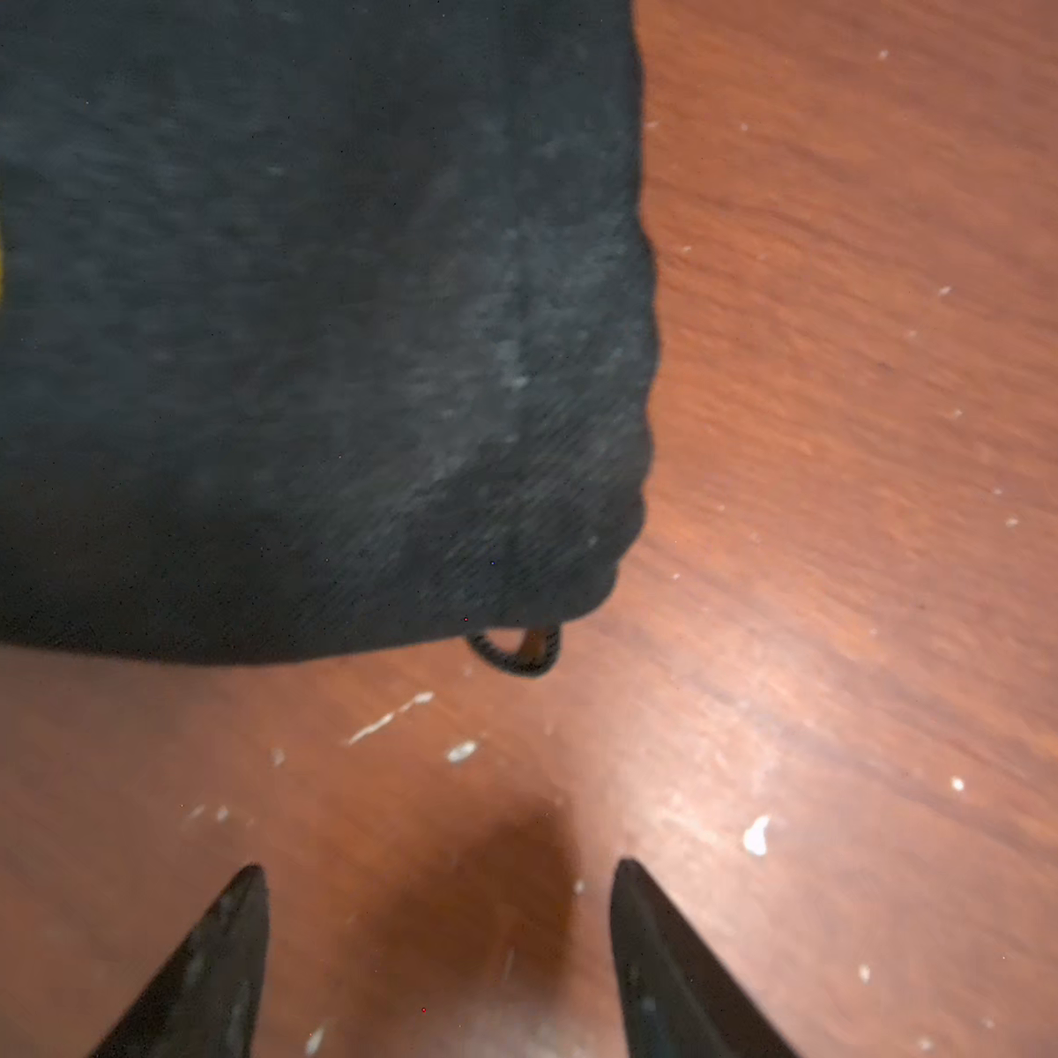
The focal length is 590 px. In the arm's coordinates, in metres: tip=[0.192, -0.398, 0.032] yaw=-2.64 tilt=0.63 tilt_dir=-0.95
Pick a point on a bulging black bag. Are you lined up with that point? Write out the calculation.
Bulging black bag: pixel (160, 367)
Where the gripper would land if lowered straight down: (453, 843)
Offset right in the picture ≈ -0.054 m
Offset up in the picture ≈ 0.083 m
Picture right, in the arm's axes = (cos(yaw), sin(yaw)) = (cos(-2.64), sin(-2.64)) = (-0.877, -0.481)
Picture up, in the arm's axes = (-sin(yaw), cos(yaw)) = (0.481, -0.877)
Move = offset right * picture right + offset up * picture up = -0.054 * (-0.877, -0.481) + 0.083 * (0.481, -0.877) = (0.087, -0.047) m
New position = tip + move = (0.192, -0.398) + (0.087, -0.047) = (0.279, -0.445) m
Distance to move = sqrt(0.087^2 + (-0.047)^2) = 0.099 m
Lined up (within 0.02 m)? 0.099 >= 0.02, so no
